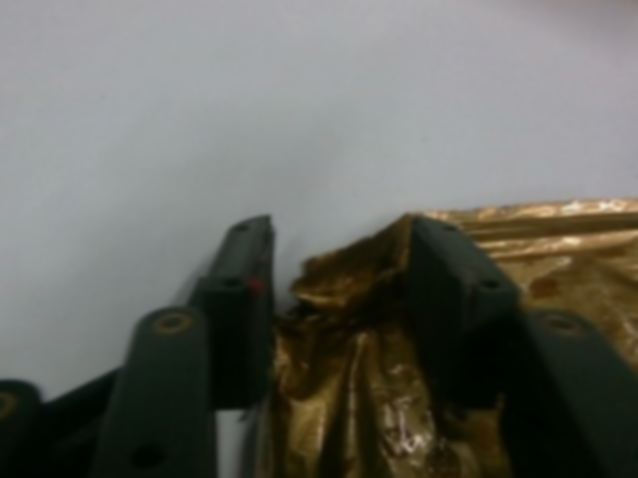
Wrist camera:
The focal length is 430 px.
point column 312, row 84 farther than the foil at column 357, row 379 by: 6.0cm.
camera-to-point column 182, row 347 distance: 6.1cm.
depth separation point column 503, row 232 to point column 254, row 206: 3.1cm.
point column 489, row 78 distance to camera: 14.5cm.
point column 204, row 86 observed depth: 13.5cm.
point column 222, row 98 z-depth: 13.3cm.
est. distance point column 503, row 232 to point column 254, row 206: 6.4cm.
